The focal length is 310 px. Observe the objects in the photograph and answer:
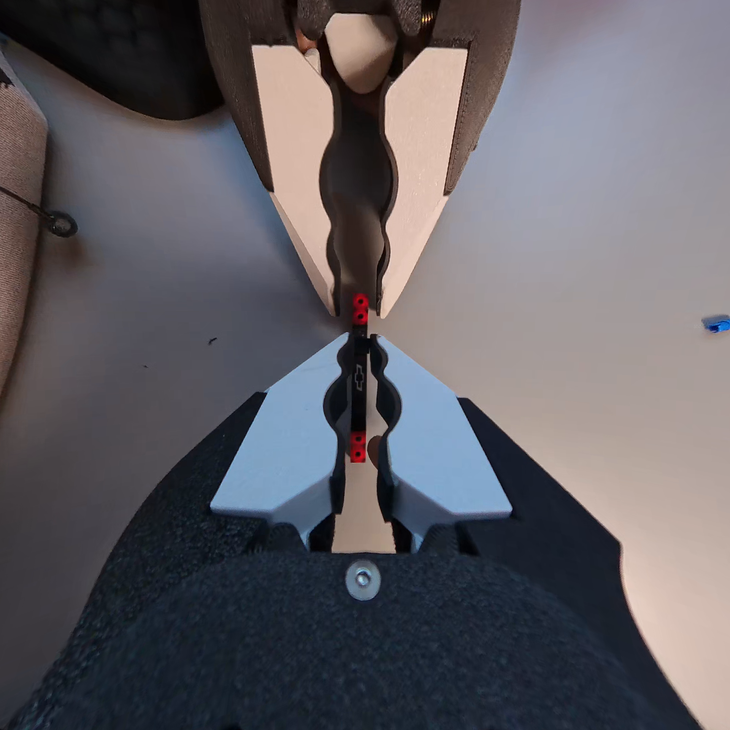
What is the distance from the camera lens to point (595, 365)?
0.172 metres

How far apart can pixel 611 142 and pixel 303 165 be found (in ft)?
0.606

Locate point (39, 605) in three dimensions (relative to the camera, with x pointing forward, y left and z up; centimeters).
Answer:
(16.0, 17.0, -12.6)

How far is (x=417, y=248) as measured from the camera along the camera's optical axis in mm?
134

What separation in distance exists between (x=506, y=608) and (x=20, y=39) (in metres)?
0.320

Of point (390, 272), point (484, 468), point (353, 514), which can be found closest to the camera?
point (484, 468)

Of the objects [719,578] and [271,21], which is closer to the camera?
[271,21]

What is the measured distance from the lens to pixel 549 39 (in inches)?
7.01

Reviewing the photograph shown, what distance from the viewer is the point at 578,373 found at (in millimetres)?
172

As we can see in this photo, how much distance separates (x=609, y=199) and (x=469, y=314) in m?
0.105

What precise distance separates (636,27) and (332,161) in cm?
19.6

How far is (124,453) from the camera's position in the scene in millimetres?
164

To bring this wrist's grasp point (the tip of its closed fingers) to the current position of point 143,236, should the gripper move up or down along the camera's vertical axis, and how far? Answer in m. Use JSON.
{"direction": "up", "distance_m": 0.056}

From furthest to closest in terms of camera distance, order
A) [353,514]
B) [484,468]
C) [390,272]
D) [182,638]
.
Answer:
[353,514] → [390,272] → [484,468] → [182,638]

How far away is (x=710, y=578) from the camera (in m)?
0.168

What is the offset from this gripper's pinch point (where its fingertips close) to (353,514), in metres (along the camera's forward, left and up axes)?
(0.013, 0.007, -0.096)

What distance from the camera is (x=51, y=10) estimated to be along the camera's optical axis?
0.153 metres

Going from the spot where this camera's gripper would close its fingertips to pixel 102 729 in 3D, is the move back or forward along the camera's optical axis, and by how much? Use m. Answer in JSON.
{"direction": "back", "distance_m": 0.116}

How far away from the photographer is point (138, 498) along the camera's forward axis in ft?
0.536

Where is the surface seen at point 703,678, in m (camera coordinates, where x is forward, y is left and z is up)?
(0.166, -0.183, -0.170)

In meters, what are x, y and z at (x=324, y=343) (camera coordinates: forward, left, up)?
(0.169, 0.022, 0.012)

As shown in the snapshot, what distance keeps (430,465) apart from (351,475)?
103 millimetres

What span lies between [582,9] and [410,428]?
27.0cm

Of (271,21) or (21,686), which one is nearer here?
(271,21)

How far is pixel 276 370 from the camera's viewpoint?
0.552 feet

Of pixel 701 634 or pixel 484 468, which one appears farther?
pixel 701 634

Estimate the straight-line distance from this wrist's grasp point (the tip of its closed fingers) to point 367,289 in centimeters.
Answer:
3.3
